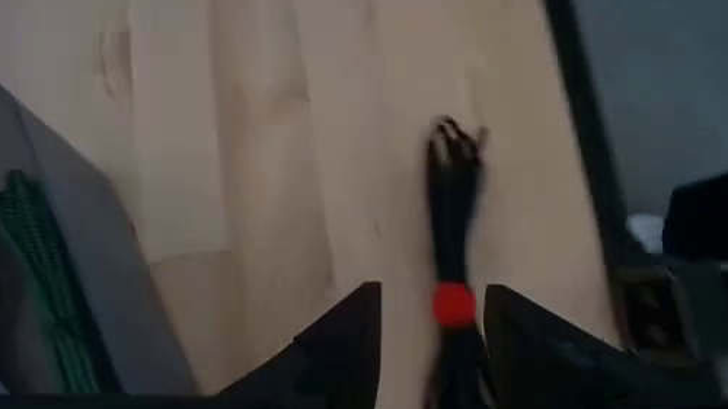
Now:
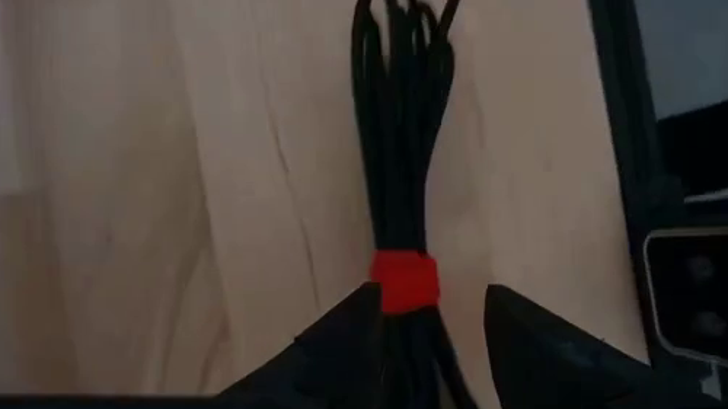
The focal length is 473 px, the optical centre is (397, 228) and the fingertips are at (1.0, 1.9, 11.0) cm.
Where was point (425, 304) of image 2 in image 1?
[468, 322]
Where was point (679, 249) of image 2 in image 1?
[636, 284]
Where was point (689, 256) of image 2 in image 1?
[642, 290]
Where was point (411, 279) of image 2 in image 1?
[457, 302]
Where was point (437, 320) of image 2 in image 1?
[478, 338]
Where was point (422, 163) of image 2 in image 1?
[468, 230]
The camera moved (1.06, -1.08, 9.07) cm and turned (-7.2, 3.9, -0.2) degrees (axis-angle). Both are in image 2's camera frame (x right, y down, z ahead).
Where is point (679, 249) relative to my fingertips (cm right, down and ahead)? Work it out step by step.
Same point in image 1: (636, 284)
Lens distortion: small
Corrected for the turn = (636, 284) rotated by (7.2, -3.9, 0.2) degrees = (595, 224)
Parallax in x = 595 - 679 = -84 px
Pixels from centre = 595 - 397 = 198 px
Depth = (focal length * move right - pixels from centre * move ahead) / parallax = (473 * 1.06 - 198 * 9.07) / (-84) = (501.38 - 1795.86) / (-84) = -1294.48 / (-84) = 15.4 cm
Right of the camera = (x - centre x) * depth / focal length = (679 - 397) * 15.4 / 473 = 9.2 cm
Down from the camera = (y - centre y) * depth / focal length = (249 - 228) * 15.4 / 473 = 0.7 cm
Offset = (right, down, depth) - fingertips = (9.2, 0.7, 15.4) - (1.0, 1.9, 11.0) = (8.2, -1.2, 4.4) cm
Between the fingers? no
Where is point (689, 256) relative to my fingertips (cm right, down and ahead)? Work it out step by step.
Same point in image 1: (642, 290)
Lens distortion: small
Corrected for the turn = (642, 290) rotated by (7.2, -3.9, 0.2) degrees = (601, 230)
Parallax in x = 601 - 689 = -88 px
Pixels from centre = 601 - 397 = 204 px
Depth = (focal length * move right - pixels from centre * move ahead) / parallax = (473 * 1.06 - 204 * 9.07) / (-88) = (501.38 - 1850.28) / (-88) = -1348.9 / (-88) = 15.3 cm
Right of the camera = (x - centre x) * depth / focal length = (689 - 397) * 15.3 / 473 = 9.4 cm
Down from the camera = (y - centre y) * depth / focal length = (256 - 228) * 15.3 / 473 = 0.9 cm
Offset = (right, down, depth) - fingertips = (9.4, 0.9, 15.3) - (1.0, 1.9, 11.0) = (8.4, -1.0, 4.3) cm
Between the fingers? no
